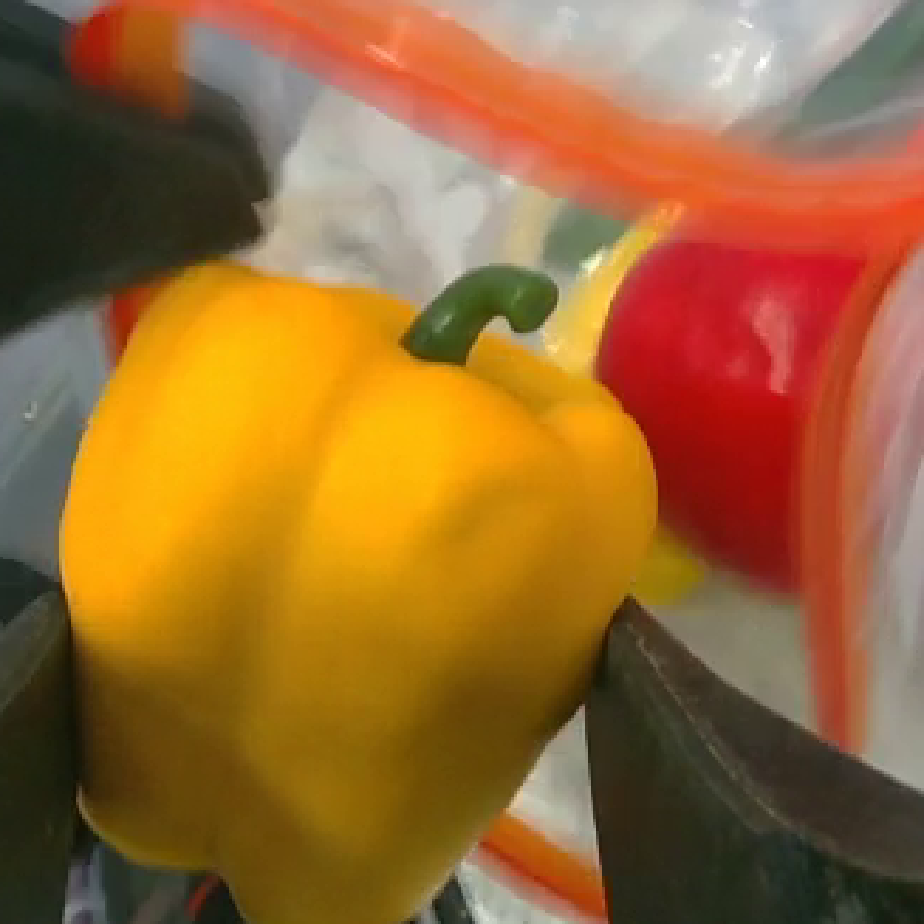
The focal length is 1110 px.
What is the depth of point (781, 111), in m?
0.303
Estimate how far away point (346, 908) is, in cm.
13.2
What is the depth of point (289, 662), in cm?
12.0
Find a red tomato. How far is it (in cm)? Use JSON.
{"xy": [716, 329], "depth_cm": 16.1}
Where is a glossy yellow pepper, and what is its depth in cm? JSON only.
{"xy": [351, 552], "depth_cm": 11.7}
